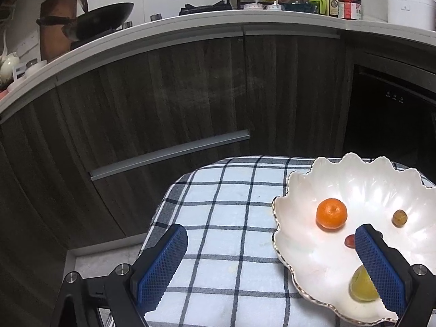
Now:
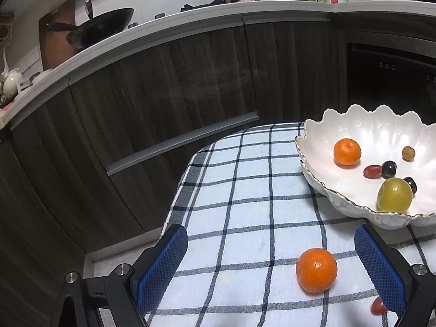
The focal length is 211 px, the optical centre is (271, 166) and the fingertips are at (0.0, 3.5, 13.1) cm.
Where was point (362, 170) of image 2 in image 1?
[344, 237]
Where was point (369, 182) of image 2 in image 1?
[348, 253]
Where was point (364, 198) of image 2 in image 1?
[339, 273]
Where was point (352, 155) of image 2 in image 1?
[335, 219]
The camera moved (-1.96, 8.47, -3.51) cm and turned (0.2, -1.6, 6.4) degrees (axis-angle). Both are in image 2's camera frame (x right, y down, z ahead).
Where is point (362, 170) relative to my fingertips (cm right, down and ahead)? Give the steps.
Match in image 1: (344, 237)
Lens distortion: too large to triangulate
Depth ≈ 32.1 cm
Right of the camera ≈ 14.9 cm
Down from the camera ≈ 0.6 cm
Offset = (right, down, depth) - fingertips = (14.9, 0.6, 32.1) - (0.0, 3.5, 13.1) = (14.9, -2.9, 19.0) cm
Between the fingers? no
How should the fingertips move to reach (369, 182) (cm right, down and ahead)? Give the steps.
Match in image 1: (348, 253)
Lens distortion: too large to triangulate
Depth ≈ 29.6 cm
Right of the camera ≈ 14.9 cm
Down from the camera ≈ 2.4 cm
Offset = (right, down, depth) - fingertips = (14.9, 2.4, 29.6) - (0.0, 3.5, 13.1) = (14.9, -1.1, 16.5) cm
Between the fingers? no
